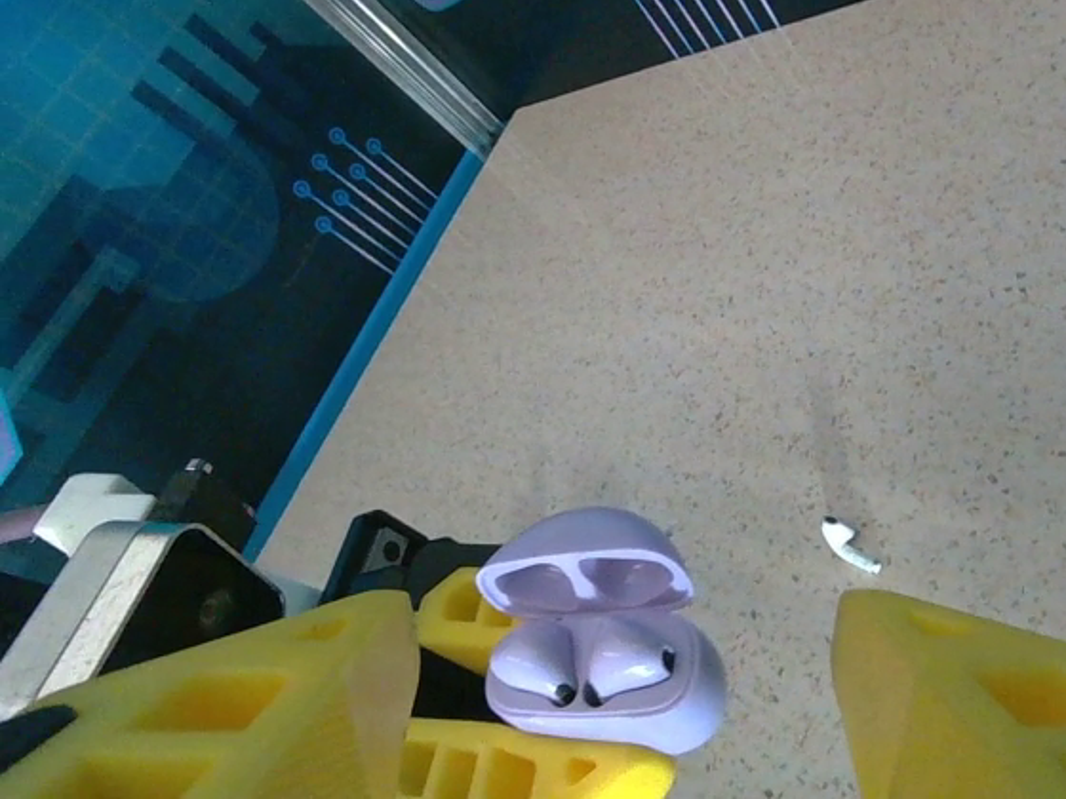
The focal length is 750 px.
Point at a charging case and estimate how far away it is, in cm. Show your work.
Position in the image: (591, 565)
Edges: (590, 508), (610, 741)
Size in the image = sqrt((610 - 590)^2 + (741 - 508)^2) = 234 px
Actual size: about 4.4 cm
Distance from the camera = focal length * actual size / size in the image = 750 * 4.4 / 234 = 14.1 cm
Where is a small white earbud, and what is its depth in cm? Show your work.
Position in the image: (535, 657)
Edges: (500, 643), (573, 671)
Size in the image = sqrt((573 - 500)^2 + (671 - 643)^2) = 78 px
Actual size: about 1.5 cm
Distance from the camera = focal length * actual size / size in the image = 750 * 1.5 / 78 = 14.4 cm
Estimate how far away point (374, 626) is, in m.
0.079
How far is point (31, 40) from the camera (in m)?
0.638
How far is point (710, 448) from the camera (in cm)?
42.3
